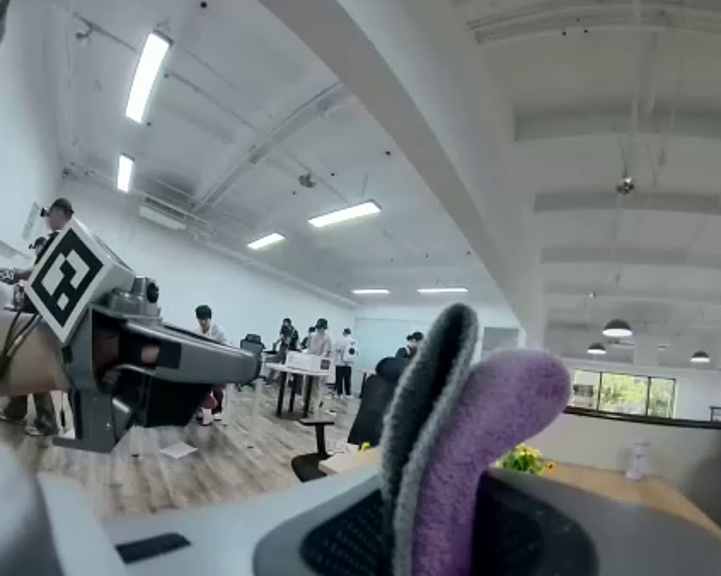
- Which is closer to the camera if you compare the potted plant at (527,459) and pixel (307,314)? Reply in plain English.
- The potted plant at (527,459).
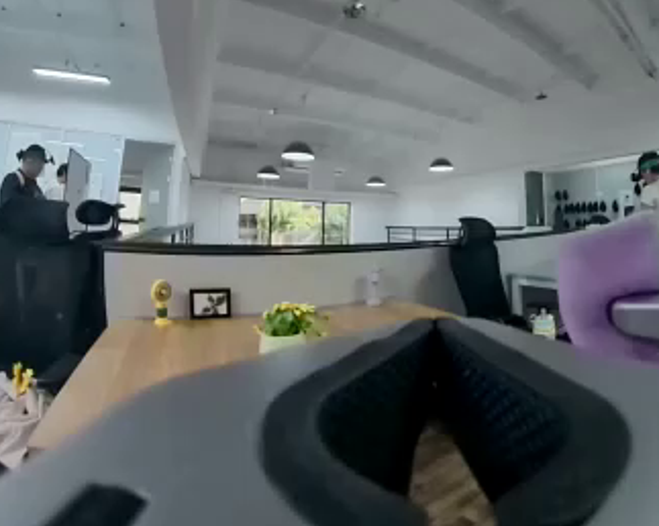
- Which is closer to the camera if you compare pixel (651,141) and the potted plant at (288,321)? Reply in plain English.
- The potted plant at (288,321).
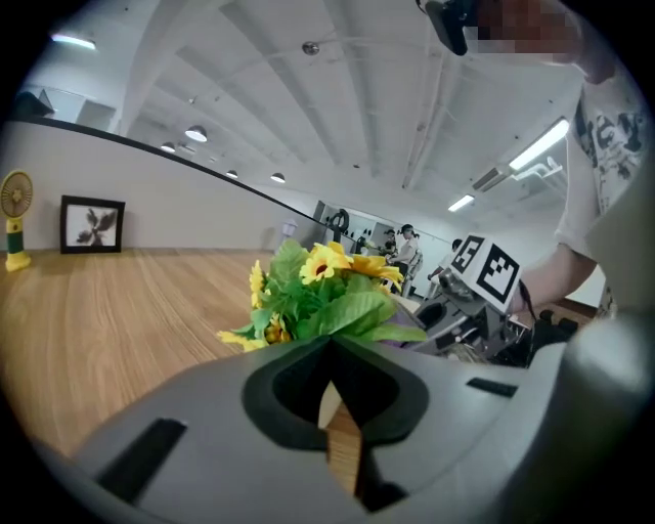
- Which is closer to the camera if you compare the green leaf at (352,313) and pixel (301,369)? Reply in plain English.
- Pixel (301,369).
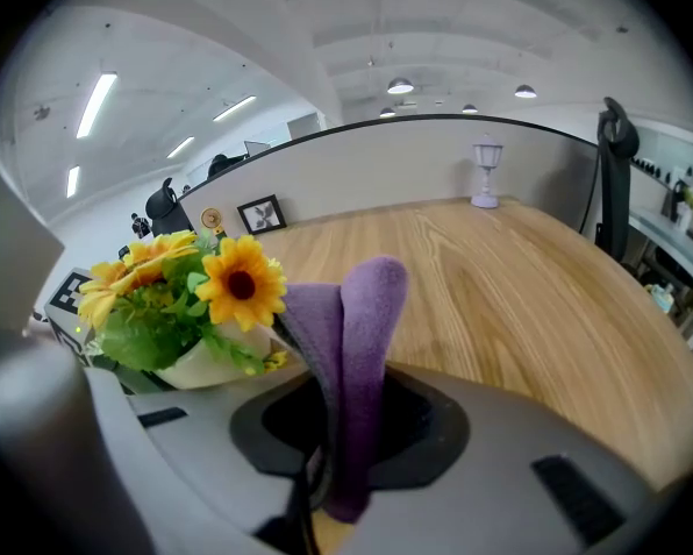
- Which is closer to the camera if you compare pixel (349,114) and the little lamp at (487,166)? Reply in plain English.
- The little lamp at (487,166).
